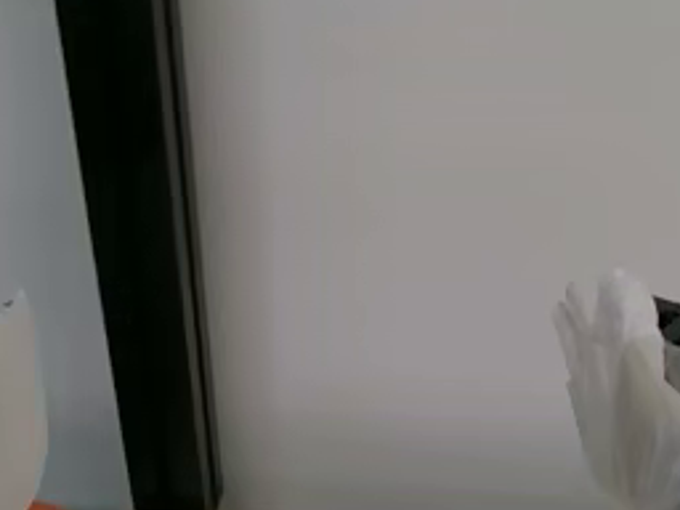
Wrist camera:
The black post near (110, 86) sits 17.5 inches from the camera.
From the lens, the spot at (139, 381) is about 20.4 inches away.
The spot at (338, 343) is at a depth of 21.7 inches.
Of the spot at (123, 492) and the spot at (277, 243), nearest the camera position is the spot at (277, 243).
The z-distance from the camera to the spot at (383, 6) is 18.2 inches.
The distance from the black post near (110, 86) to the spot at (277, 243) is 4.8 inches.
